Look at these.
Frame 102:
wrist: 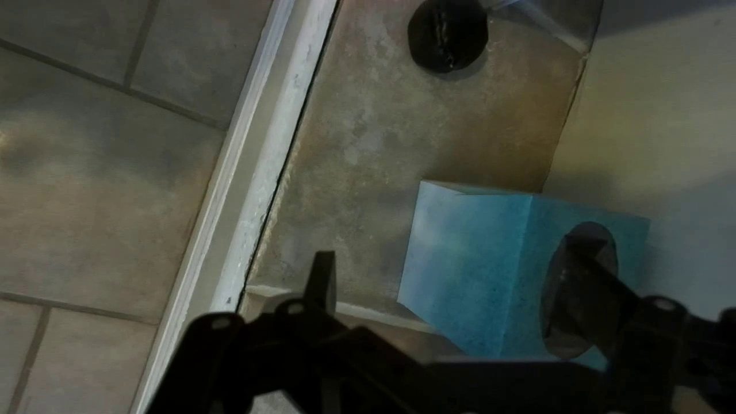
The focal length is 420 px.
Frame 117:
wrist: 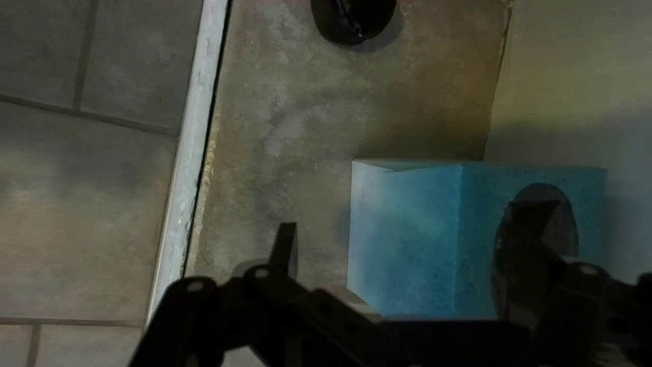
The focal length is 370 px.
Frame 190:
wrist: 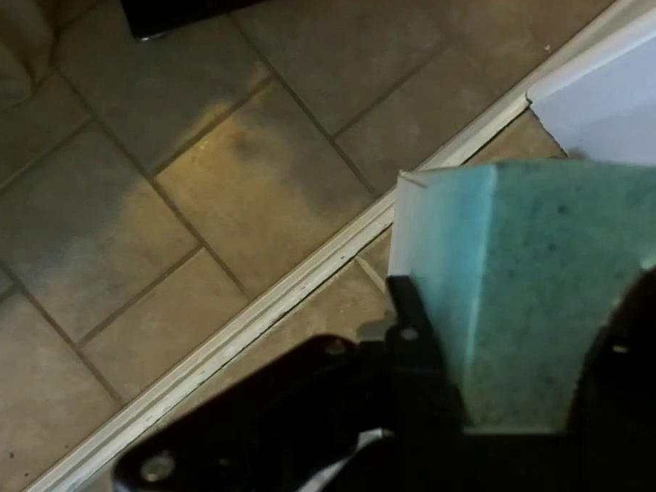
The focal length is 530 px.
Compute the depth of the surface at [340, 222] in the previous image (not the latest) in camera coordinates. 30.6 centimeters
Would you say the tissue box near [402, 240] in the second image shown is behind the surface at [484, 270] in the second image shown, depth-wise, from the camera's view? yes
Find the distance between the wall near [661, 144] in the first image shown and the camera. 33.1 centimeters
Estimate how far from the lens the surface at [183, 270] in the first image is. 58.7 centimeters
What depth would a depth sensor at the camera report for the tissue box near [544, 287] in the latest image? 9.5 centimeters
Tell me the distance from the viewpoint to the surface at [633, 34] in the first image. 38.1 centimeters
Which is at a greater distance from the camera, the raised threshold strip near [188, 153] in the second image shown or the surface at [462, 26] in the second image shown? the surface at [462, 26] in the second image shown
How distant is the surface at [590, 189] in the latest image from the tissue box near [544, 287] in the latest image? 1.9 centimeters
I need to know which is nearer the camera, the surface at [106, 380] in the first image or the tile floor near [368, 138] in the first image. the tile floor near [368, 138] in the first image
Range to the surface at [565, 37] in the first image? 40.3 centimeters
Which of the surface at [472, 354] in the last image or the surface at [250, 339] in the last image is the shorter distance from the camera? the surface at [472, 354] in the last image
